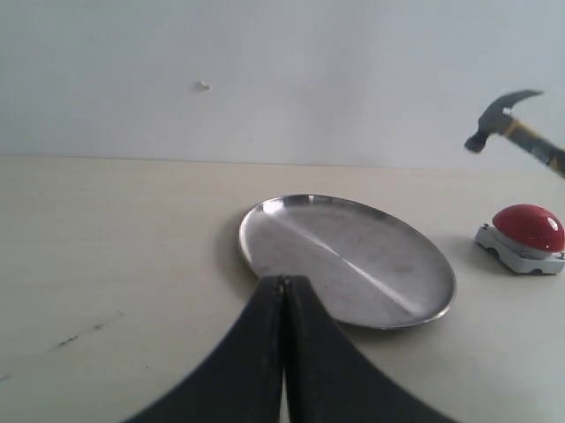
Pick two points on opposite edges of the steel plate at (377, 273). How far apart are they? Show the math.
True size ≈ 26.0 cm
Edges: (250, 211), (447, 309)
Size in pixels = √((447 - 250)² + (309 - 211)²) = 220 px
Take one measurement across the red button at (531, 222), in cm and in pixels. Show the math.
True size ≈ 5.6 cm
Edges: (524, 244), (538, 206)
Size in pixels = √((538 - 524)² + (244 - 206)²) = 40 px
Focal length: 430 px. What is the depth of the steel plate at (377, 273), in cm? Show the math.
Depth = focal length × true size / size in pixels = 430 × 26.0 / 220 = 50.8 cm
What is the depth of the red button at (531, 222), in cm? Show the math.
Depth = focal length × true size / size in pixels = 430 × 5.6 / 40 = 60.2 cm
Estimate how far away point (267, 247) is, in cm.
51.7
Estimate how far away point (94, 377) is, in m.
0.327
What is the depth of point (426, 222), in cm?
66.0
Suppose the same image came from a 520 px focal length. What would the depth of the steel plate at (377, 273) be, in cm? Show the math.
Depth = focal length × true size / size in pixels = 520 × 26.0 / 220 = 61.5 cm
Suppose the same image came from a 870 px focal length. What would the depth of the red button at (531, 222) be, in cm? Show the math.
Depth = focal length × true size / size in pixels = 870 × 5.6 / 40 = 121.8 cm
